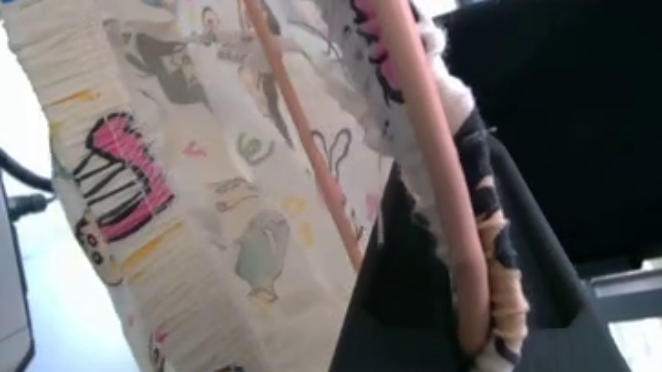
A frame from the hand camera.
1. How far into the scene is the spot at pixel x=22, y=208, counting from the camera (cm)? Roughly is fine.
88cm
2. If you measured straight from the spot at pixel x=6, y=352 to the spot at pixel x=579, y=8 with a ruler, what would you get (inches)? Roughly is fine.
31in
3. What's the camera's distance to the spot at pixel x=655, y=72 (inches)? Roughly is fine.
20in
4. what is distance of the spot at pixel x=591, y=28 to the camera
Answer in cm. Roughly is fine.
52cm
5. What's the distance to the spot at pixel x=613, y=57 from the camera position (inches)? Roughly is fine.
21in
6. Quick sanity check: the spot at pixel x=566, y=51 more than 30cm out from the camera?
yes
